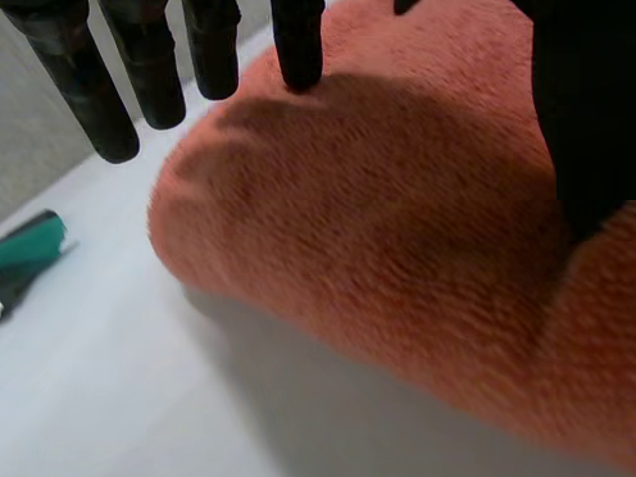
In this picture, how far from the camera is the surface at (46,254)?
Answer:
12.9 in.
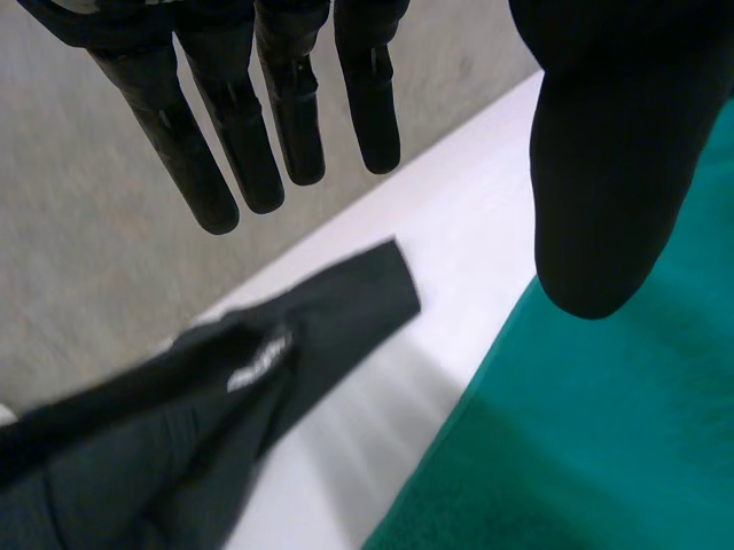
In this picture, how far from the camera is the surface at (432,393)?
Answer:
10.4 in.
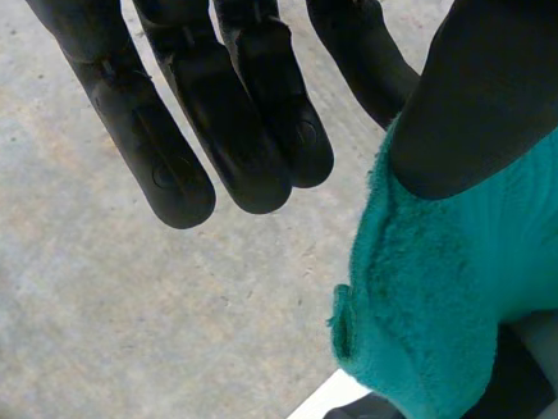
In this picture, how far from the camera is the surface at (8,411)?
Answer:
24.3 in.
